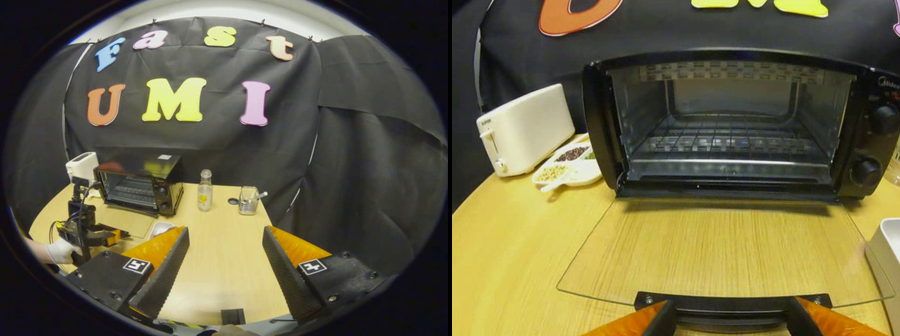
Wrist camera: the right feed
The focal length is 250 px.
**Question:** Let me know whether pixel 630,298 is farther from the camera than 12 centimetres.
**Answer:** Yes

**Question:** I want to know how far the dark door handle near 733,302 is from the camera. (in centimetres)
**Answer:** The dark door handle near 733,302 appears at a camera distance of 13.1 centimetres.

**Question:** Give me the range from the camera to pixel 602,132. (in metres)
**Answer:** The camera is separated from pixel 602,132 by 0.249 metres.

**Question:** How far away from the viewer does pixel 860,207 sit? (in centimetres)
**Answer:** Along the camera's viewing axis, pixel 860,207 is 23.0 centimetres out.

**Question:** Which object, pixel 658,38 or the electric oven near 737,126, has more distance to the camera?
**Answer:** Of pixel 658,38 and the electric oven near 737,126, the more distant from the viewpoint is pixel 658,38.

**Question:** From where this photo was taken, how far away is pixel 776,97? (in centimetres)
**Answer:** From the viewpoint of this photo, pixel 776,97 is 39.3 centimetres away.

